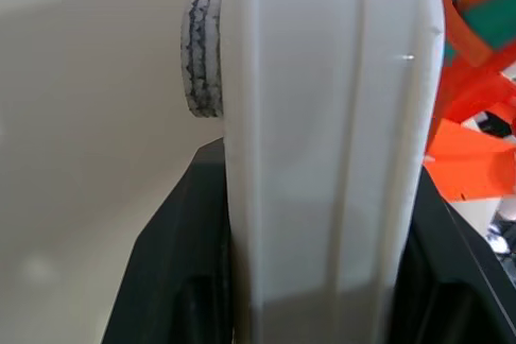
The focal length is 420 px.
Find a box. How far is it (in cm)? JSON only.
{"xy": [329, 129], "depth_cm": 5.7}
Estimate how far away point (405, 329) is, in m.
0.061
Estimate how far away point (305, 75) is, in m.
0.057
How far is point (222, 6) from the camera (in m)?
0.064
